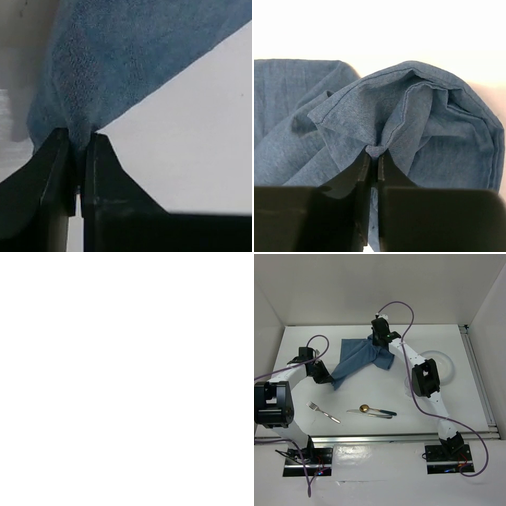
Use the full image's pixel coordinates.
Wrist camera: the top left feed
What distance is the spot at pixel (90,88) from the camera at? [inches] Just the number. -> 6
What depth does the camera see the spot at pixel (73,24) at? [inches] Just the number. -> 5
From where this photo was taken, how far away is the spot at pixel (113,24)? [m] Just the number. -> 0.14
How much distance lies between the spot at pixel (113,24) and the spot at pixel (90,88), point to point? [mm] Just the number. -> 23
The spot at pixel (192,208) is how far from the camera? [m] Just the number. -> 0.30
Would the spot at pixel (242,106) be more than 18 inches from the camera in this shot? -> No
